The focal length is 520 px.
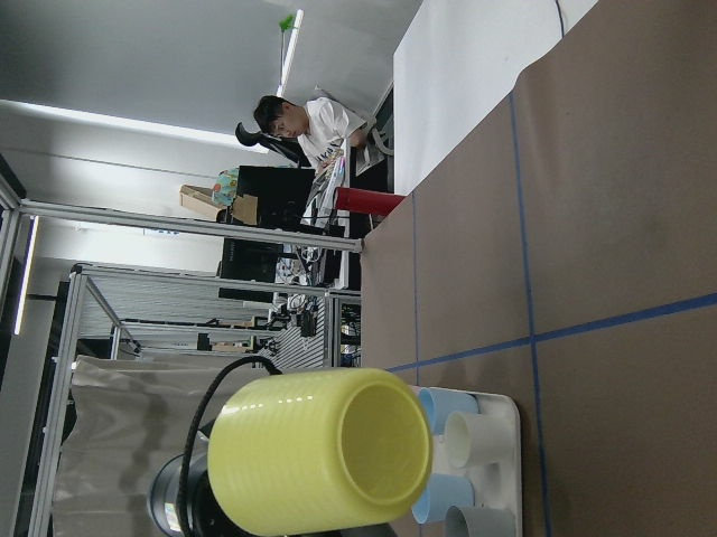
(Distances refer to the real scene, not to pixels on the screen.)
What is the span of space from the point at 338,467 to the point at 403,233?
994 millimetres

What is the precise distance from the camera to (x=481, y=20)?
117.4 centimetres

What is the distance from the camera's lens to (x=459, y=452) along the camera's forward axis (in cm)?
72.6

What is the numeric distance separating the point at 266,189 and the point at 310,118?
65.8 centimetres

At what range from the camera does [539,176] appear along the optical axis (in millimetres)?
737

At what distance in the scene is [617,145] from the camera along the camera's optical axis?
0.597 meters

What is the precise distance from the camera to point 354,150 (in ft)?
8.125

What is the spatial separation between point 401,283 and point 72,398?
130.0cm

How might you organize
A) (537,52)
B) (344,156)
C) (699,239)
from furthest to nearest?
(344,156), (537,52), (699,239)

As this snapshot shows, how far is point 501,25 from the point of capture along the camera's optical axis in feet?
3.574

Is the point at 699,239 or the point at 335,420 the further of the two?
the point at 699,239

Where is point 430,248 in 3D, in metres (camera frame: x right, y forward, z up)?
(0.147, 1.074, 0.037)

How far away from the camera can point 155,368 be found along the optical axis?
1839mm

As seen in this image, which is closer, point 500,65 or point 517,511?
point 517,511

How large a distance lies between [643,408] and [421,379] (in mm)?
559

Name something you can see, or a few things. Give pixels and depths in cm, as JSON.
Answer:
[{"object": "cup", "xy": [326, 450], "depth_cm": 26.7}, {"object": "person", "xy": [307, 124], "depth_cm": 274.3}]

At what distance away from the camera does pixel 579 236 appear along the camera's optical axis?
2.118ft

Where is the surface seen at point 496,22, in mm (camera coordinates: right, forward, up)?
(293, 1106, 522)
